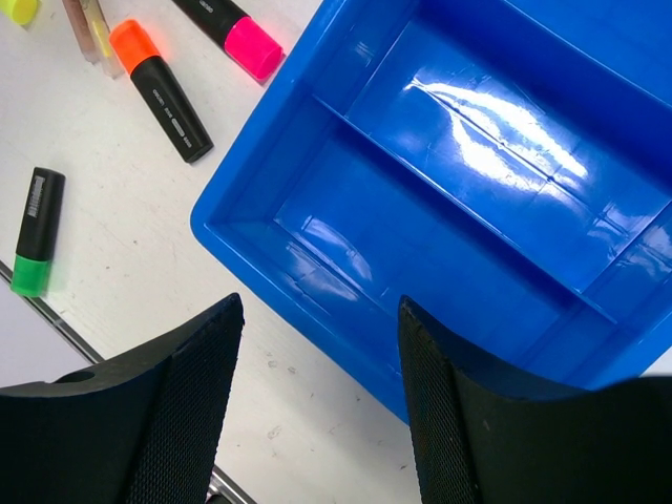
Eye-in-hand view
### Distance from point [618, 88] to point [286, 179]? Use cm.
17.4 centimeters

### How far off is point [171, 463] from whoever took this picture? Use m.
0.086 meters

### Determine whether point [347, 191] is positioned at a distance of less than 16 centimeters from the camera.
no

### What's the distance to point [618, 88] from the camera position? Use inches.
7.0 inches

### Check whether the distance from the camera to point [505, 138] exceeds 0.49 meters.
no

